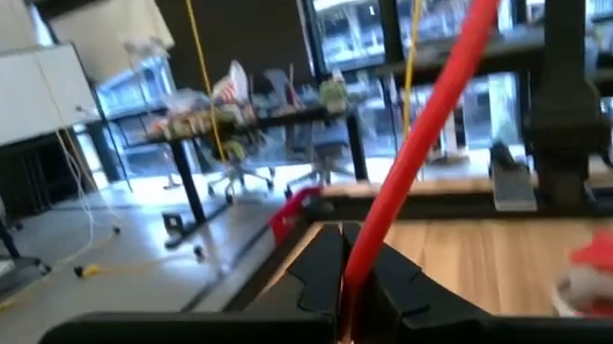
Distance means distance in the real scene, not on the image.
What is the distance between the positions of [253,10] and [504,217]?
319.1cm

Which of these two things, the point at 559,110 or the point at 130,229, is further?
the point at 130,229

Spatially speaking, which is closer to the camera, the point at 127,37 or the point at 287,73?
the point at 287,73

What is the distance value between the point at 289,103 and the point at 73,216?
2.998m

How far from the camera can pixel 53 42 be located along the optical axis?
12.975ft

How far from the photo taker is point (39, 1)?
154.11 inches

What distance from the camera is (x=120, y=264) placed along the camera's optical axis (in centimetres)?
255.1

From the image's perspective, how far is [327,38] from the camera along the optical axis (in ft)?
10.921

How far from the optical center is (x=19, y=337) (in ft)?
6.401

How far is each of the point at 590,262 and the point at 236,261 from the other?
2112mm

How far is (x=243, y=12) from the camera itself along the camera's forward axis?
3.288m

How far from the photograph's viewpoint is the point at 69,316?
204.5cm

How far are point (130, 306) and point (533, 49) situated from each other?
7.051ft

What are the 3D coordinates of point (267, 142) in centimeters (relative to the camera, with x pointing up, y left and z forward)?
(27.0, 35.9, 346.4)

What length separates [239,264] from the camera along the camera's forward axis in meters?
2.208

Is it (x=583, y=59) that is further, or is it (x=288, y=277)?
(x=583, y=59)

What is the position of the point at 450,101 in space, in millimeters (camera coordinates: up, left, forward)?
(12, -25, 66)

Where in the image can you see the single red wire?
(352, 274)
